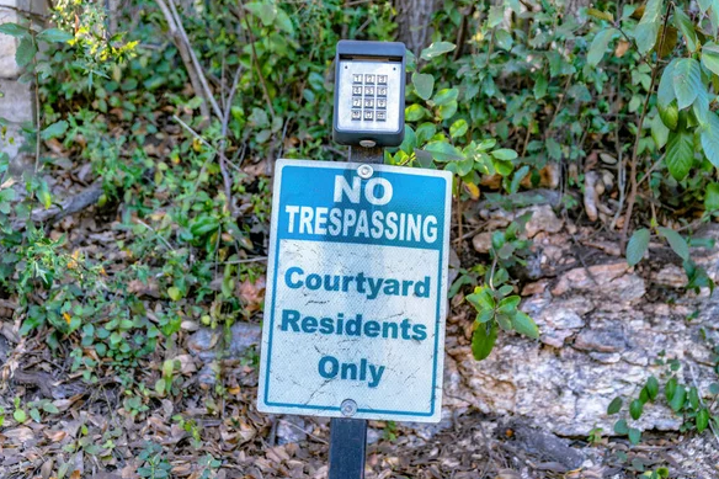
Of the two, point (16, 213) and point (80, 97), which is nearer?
point (16, 213)

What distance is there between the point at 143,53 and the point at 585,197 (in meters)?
2.76

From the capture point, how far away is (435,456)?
3.42 meters

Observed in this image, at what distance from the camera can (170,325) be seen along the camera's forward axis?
3.51m

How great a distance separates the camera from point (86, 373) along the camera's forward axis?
3.44 meters

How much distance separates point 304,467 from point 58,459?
1.03m

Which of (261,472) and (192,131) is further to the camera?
(192,131)

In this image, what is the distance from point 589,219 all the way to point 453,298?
918mm

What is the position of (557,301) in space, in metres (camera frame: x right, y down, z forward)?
(1.00, 0.31, 3.77)

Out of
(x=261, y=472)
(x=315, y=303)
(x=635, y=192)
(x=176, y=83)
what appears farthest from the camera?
(x=176, y=83)

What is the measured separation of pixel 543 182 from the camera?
4164 millimetres

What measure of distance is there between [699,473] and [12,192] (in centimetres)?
334

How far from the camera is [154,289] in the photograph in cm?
379

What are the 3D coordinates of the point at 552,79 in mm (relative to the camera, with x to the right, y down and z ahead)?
(1044, -867, 4036)

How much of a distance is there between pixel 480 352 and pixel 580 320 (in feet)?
3.04

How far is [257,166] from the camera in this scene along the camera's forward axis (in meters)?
4.30

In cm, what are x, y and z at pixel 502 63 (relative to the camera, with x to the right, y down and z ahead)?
(74, -90, 382)

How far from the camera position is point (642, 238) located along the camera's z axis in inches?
138

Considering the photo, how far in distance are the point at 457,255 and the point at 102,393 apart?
1.87 meters

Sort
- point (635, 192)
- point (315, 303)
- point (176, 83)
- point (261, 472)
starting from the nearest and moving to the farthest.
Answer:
point (315, 303) < point (261, 472) < point (635, 192) < point (176, 83)

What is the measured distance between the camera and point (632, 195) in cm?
380

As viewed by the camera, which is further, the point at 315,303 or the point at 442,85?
the point at 442,85

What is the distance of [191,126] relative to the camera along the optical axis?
4.41m
